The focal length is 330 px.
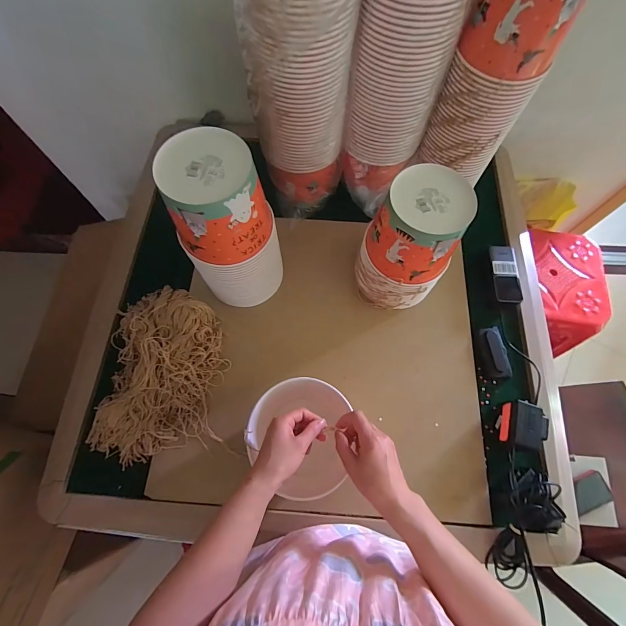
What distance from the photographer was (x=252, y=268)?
22.08 inches

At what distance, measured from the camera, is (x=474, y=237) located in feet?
2.43

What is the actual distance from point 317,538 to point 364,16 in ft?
2.40

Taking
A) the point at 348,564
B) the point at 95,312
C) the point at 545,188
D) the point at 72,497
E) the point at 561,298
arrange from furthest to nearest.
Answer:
the point at 545,188 > the point at 561,298 > the point at 95,312 > the point at 72,497 > the point at 348,564

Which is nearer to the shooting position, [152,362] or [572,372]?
[152,362]

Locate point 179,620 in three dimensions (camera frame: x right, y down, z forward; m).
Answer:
(-0.130, 0.299, 0.317)

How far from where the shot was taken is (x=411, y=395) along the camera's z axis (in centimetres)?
61.9

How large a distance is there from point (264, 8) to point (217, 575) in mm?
656

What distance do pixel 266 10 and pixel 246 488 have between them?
581 millimetres

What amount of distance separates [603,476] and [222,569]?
39.59 inches

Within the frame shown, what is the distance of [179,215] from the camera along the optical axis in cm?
43.6

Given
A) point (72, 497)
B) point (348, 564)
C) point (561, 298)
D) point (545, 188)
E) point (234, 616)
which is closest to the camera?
point (234, 616)

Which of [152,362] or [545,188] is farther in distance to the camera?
[545,188]

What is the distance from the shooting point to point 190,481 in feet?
1.90

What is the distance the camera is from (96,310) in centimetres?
67.0

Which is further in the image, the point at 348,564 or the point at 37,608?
the point at 37,608

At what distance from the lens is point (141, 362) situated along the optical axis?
0.59 m

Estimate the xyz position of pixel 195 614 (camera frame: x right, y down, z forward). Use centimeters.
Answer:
(-11.6, 29.7, 32.2)

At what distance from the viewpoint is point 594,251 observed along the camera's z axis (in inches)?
36.96

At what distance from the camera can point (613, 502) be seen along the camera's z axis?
32.77 inches

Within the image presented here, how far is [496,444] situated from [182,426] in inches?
22.41

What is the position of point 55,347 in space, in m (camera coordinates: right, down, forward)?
(-0.747, 0.100, 0.946)

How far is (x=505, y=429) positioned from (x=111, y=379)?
0.73 m
